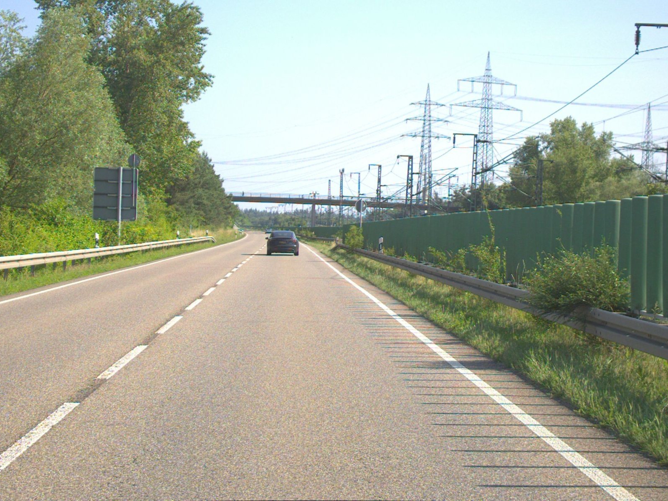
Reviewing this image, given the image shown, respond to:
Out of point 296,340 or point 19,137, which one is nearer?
point 296,340

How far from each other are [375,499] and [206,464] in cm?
150

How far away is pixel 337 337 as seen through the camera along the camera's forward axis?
19.6 metres

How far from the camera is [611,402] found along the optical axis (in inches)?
465

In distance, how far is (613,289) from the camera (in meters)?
15.8

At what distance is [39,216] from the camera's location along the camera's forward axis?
58.5 meters

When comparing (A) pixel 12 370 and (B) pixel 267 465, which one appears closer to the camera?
(B) pixel 267 465

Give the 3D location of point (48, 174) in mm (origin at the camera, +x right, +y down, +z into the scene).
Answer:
(-12919, -3405, 64398)

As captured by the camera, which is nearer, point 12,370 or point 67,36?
point 12,370

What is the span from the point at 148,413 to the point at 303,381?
9.18 ft

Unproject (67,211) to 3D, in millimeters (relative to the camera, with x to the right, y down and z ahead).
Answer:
(-11044, -1603, 59016)

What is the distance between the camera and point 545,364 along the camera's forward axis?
49.1 ft

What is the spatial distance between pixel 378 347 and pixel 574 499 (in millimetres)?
10032

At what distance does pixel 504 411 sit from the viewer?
12.1 m

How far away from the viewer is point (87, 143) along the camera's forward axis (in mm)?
64424

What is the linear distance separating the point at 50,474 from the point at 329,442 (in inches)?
91.2

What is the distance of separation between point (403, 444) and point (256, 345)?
27.2ft

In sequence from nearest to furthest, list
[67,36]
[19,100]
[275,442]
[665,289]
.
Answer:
[275,442]
[665,289]
[67,36]
[19,100]

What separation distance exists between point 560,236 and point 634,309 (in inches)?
192

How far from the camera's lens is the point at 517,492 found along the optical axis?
331 inches

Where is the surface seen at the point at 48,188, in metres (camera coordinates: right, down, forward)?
(-13.30, -2.85, 66.31)

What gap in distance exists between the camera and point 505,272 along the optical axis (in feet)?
81.0

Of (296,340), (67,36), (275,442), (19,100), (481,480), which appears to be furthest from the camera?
(19,100)
